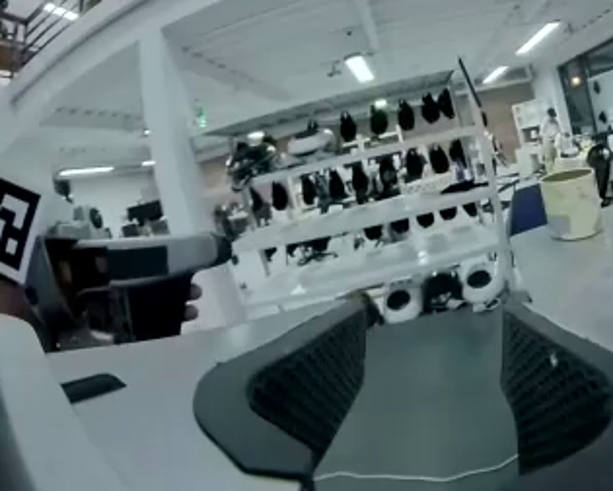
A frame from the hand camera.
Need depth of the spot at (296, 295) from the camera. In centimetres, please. 219 centimetres.
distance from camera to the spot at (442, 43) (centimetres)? 329 centimetres.
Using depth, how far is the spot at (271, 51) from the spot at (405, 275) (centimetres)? 293 centimetres.
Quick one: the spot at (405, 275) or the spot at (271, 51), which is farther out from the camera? The spot at (271, 51).
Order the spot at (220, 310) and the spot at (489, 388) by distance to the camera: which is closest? The spot at (489, 388).
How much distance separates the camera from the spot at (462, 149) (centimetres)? 199 centimetres.
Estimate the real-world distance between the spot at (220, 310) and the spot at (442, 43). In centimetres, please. 428 centimetres.
